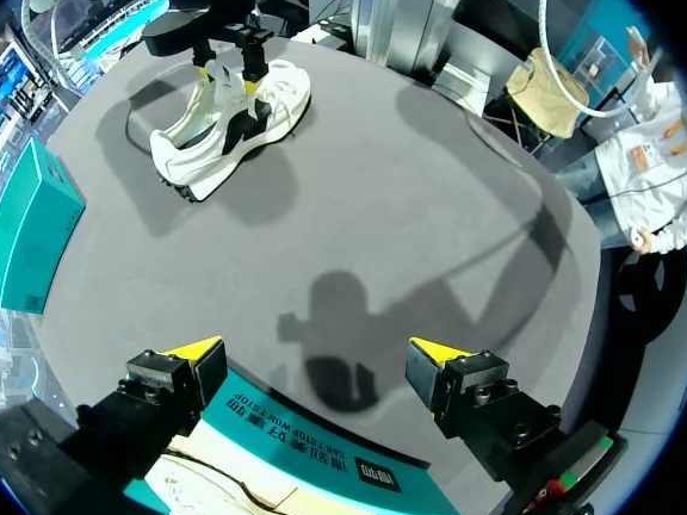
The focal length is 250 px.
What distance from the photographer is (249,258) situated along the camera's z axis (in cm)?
31.6

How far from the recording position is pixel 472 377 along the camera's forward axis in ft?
0.215

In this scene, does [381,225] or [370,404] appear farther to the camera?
[381,225]

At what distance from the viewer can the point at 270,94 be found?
0.312 meters

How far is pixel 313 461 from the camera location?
17.4 centimetres

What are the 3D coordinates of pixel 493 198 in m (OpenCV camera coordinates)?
(0.257, -0.099, 0.369)

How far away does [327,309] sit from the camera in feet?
1.015

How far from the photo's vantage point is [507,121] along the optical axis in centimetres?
123.2

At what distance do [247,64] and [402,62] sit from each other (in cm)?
71.2

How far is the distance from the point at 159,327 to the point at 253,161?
0.943 ft

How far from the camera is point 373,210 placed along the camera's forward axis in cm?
34.5

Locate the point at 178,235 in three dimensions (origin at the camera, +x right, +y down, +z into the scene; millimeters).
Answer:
(-242, -32, 314)

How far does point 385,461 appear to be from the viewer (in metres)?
0.241

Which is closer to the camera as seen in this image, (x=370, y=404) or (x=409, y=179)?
(x=370, y=404)

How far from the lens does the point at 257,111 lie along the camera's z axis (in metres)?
0.299

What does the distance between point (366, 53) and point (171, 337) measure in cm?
94.5

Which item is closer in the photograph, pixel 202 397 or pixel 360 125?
pixel 202 397

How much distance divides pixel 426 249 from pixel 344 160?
0.178 m

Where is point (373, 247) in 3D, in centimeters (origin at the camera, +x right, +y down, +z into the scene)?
(4.0, -1.3, 33.3)

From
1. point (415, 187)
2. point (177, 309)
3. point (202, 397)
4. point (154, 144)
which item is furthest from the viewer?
point (415, 187)

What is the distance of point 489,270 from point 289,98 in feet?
1.341

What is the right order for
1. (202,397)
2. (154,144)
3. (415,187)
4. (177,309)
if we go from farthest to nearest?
(415,187)
(177,309)
(154,144)
(202,397)

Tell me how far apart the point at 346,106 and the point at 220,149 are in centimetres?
23.3
